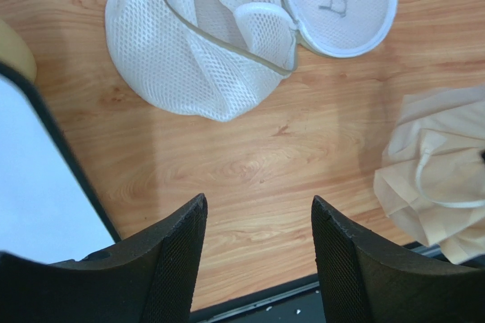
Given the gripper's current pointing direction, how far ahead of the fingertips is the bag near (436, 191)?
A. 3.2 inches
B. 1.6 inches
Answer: A
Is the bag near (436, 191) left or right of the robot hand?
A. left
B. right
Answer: B
